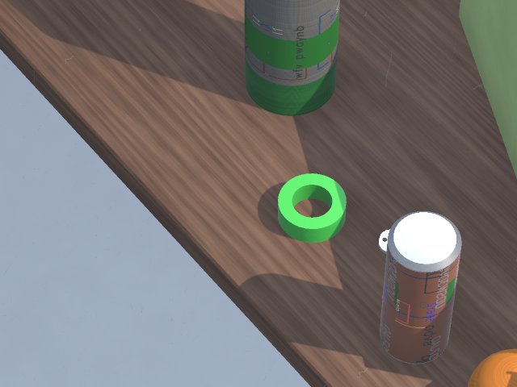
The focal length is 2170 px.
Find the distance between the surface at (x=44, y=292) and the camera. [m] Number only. 2.63
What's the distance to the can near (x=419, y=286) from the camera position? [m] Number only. 1.56
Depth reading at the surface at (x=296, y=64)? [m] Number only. 1.73
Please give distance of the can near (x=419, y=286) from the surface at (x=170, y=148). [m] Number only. 0.30
